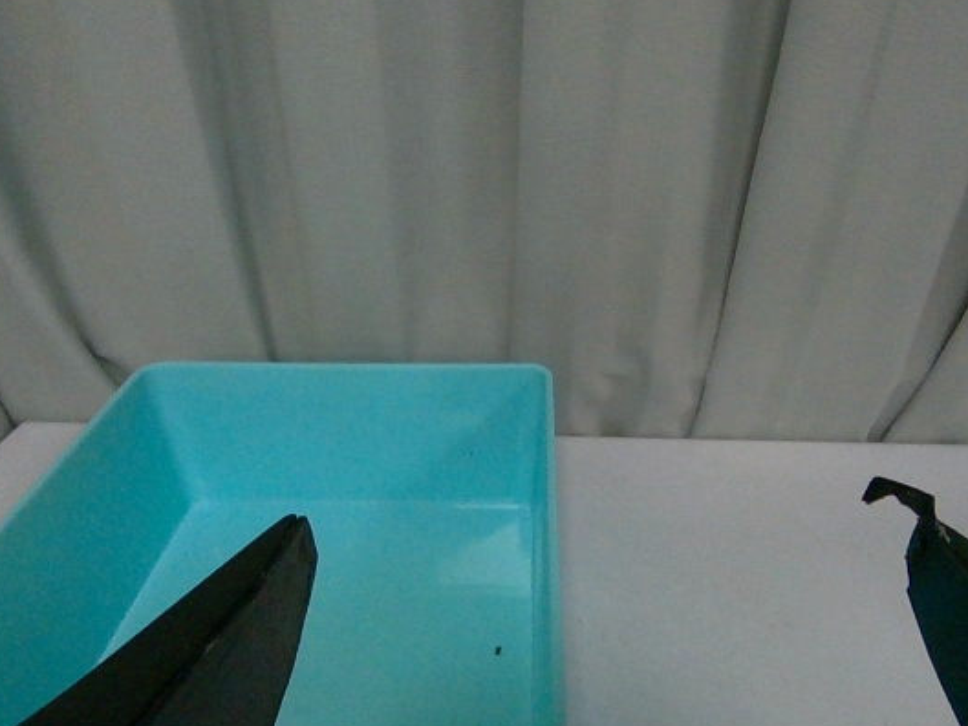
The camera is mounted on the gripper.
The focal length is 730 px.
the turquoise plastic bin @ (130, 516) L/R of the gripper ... Left.
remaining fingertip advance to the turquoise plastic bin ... 22.9 cm.
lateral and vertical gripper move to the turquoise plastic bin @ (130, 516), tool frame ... Left by 22.9 cm and down by 20.3 cm.
